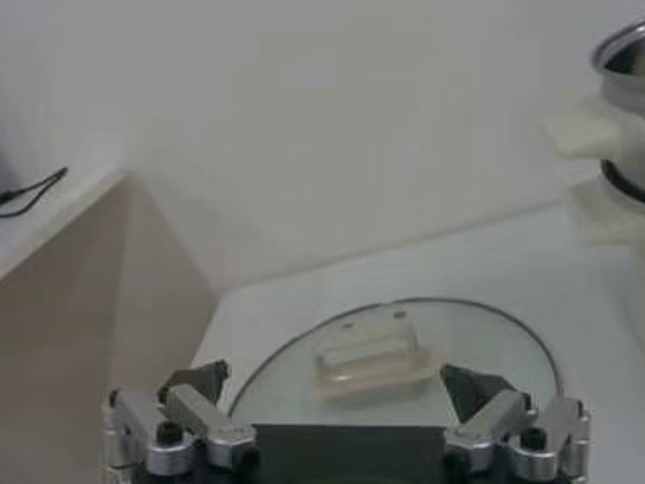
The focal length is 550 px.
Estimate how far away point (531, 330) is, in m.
0.48
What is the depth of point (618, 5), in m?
0.56
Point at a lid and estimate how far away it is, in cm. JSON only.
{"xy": [351, 375], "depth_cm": 44.4}
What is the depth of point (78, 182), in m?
0.66
